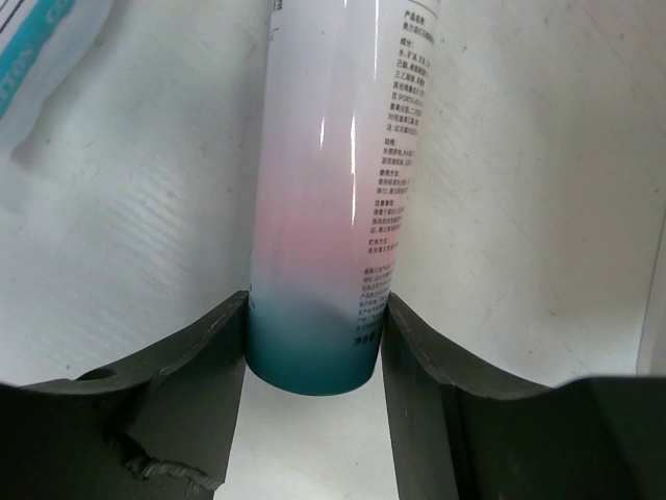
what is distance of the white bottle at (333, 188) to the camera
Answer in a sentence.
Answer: Seen from the camera, the white bottle at (333, 188) lies at a depth of 4.2 inches.
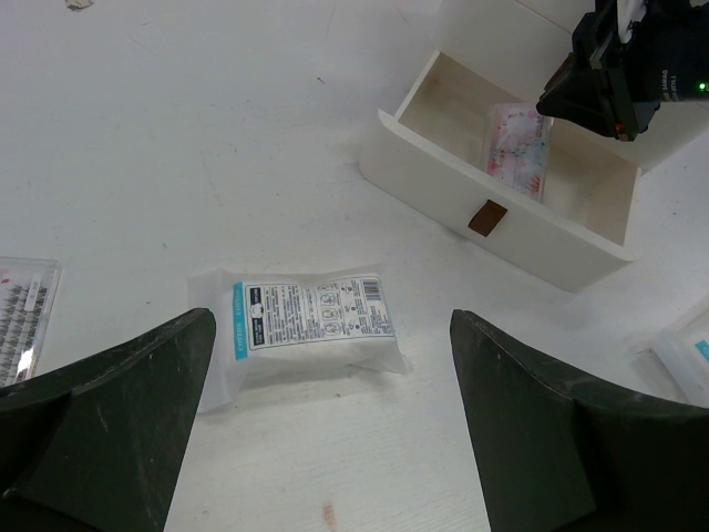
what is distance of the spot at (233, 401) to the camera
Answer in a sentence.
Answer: Seen from the camera, the spot at (233, 401) lies at a depth of 13.0 inches.
